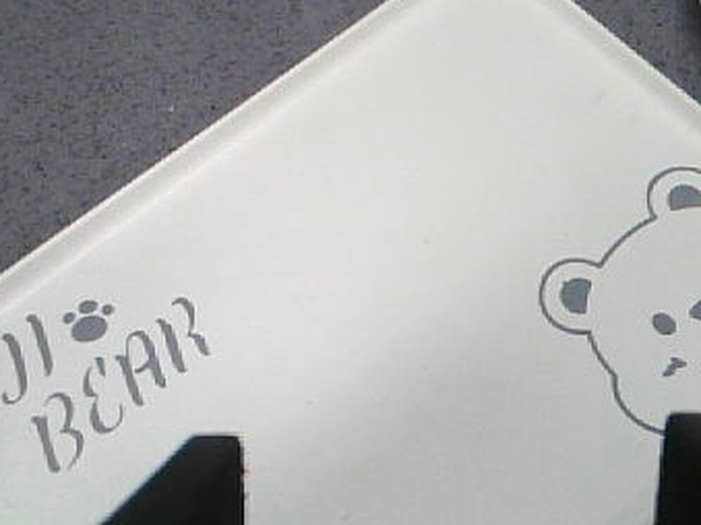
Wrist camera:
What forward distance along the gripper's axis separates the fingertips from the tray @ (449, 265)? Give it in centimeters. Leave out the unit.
30.3
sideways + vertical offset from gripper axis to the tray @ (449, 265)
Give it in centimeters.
right: 0.9, then down: 10.2
